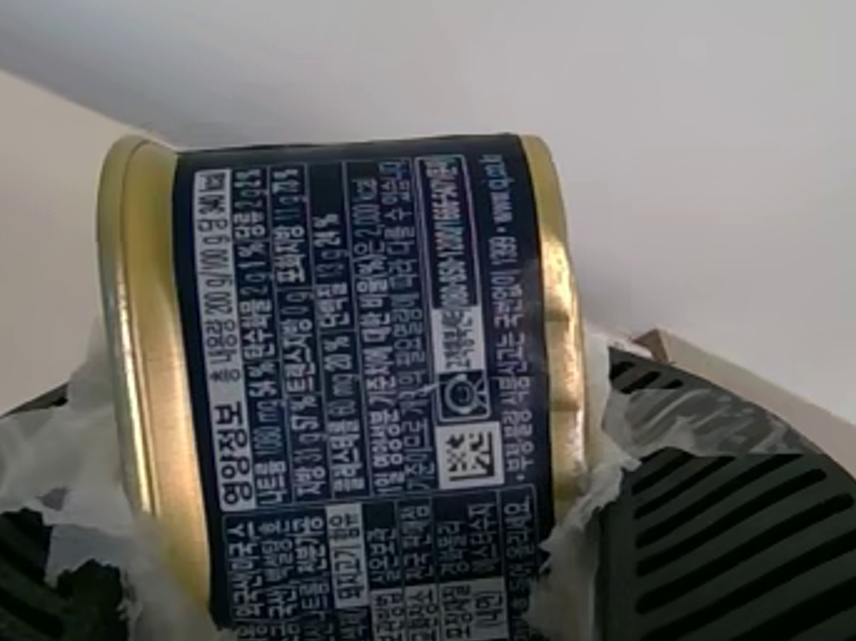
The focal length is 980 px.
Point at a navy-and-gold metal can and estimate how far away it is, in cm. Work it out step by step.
Location: (348, 325)
Opposite edges: (160, 541), (580, 487)
Span in the image = √((580 − 160)² + (541 − 487)²) = 423 px
Actual span ≈ 4.3 cm
Distance = focal length × actual span ÷ span in the image = 980 × 4.3 ÷ 423 = 10.0 cm
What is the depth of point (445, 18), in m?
0.592
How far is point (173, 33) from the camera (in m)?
0.564
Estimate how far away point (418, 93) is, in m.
0.641
